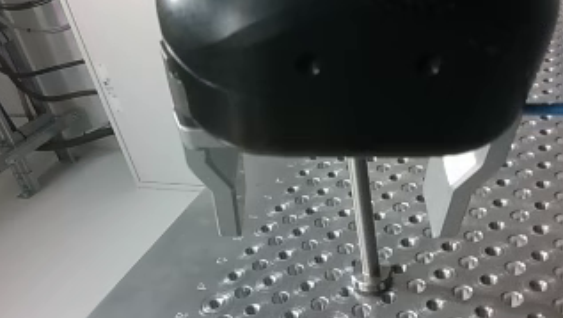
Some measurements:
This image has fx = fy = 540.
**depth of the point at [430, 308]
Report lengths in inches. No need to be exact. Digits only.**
9

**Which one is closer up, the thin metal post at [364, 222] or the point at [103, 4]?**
thin metal post at [364, 222]

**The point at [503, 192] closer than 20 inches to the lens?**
Yes.

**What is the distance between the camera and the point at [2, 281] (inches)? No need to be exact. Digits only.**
60

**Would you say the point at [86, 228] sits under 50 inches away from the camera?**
No.

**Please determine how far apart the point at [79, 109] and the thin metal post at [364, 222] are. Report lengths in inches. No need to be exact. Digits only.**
78

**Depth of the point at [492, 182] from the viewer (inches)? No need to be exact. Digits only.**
12

